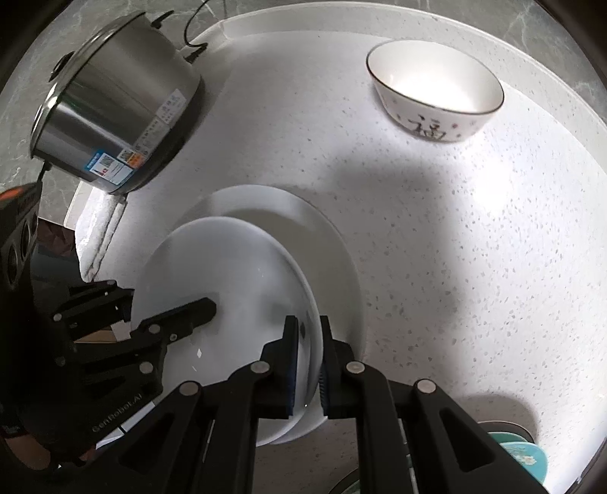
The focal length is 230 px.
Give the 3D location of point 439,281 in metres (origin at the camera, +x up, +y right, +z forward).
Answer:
(-0.014, 0.099, 0.149)

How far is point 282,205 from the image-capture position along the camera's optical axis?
0.637ft

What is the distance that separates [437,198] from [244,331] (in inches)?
6.92

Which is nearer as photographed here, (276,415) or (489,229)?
(276,415)

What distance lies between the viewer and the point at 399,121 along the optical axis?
6.54 inches

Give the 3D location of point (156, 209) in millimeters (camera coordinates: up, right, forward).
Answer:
(72, -199, 267)

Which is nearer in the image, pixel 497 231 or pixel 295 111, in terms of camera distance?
pixel 497 231

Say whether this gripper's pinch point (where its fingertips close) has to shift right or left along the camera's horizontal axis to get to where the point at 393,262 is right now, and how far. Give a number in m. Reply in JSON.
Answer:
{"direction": "right", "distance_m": 0.065}

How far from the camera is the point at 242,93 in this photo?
0.847ft

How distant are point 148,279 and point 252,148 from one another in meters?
0.173

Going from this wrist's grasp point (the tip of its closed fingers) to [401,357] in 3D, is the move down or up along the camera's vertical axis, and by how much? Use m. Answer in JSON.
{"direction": "down", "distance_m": 0.032}

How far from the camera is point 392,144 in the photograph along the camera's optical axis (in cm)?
17.8

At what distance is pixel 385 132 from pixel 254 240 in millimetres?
159

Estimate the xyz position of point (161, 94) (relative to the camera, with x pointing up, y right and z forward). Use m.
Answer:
(0.206, -0.173, 0.191)

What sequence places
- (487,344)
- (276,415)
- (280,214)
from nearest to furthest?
1. (276,415)
2. (487,344)
3. (280,214)

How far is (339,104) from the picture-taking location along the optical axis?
0.666 feet

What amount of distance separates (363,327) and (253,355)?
7.9cm

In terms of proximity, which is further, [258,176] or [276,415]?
[258,176]

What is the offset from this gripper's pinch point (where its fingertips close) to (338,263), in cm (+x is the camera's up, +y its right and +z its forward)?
(3.6, 2.6, 4.5)

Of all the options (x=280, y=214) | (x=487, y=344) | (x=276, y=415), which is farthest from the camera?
(x=280, y=214)

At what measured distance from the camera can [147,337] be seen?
105 millimetres

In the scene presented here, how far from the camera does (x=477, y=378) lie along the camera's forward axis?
0.124 meters

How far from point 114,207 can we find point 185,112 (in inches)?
7.63

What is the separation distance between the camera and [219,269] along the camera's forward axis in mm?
141

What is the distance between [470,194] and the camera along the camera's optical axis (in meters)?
0.149

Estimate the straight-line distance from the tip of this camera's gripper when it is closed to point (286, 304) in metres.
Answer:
0.019

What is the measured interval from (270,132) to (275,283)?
0.175 meters
